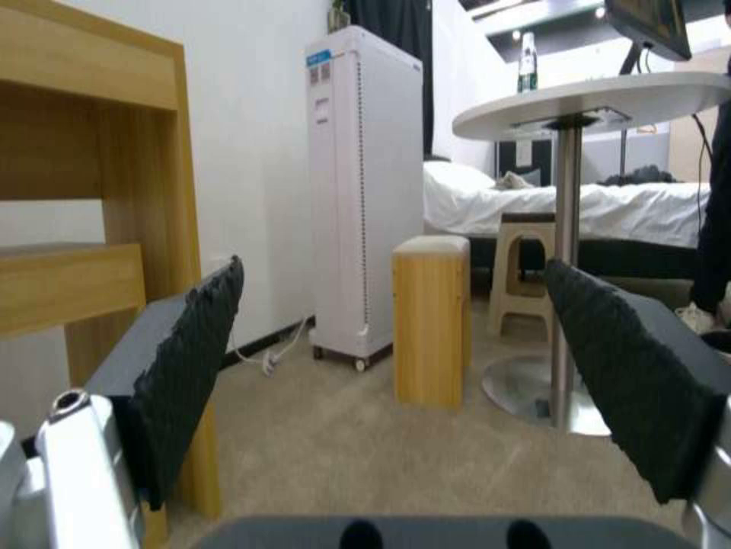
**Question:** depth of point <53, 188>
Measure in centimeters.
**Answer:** 80.7 centimeters

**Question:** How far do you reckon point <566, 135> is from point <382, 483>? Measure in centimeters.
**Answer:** 87.9 centimeters

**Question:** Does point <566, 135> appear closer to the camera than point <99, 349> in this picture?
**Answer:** no

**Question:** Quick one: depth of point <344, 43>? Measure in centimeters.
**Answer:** 137.1 centimeters

